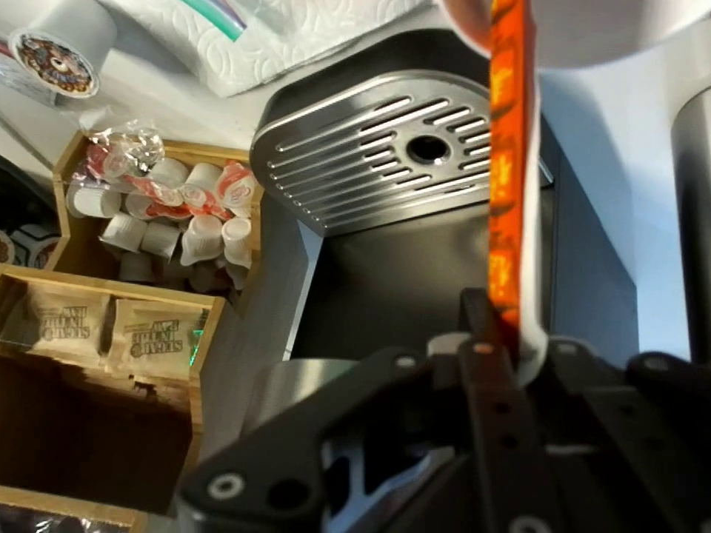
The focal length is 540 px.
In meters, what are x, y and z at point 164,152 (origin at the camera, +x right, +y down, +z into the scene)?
(-0.153, -0.092, 0.449)

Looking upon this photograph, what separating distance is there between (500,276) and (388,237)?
0.283m

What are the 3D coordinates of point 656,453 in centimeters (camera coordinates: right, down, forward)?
(4.8, 3.0, 8.3)

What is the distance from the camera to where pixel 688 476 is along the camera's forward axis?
0.075 meters

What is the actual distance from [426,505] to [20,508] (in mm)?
357

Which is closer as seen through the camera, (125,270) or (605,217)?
(605,217)

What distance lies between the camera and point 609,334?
402mm

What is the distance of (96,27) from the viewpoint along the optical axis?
13.57 inches

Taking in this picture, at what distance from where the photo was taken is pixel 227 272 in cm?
50.9

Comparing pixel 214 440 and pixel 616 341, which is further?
pixel 616 341

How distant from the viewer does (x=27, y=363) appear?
0.422 metres

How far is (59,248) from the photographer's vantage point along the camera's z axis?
46.4cm

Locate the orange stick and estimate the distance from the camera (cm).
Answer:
(509,148), 15.0 cm

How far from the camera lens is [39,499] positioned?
33.8cm

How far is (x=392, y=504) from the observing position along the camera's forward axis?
0.376 feet

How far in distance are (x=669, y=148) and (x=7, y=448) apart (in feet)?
1.709

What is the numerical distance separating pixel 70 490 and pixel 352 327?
283 mm

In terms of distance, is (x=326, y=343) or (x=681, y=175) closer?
(x=681, y=175)
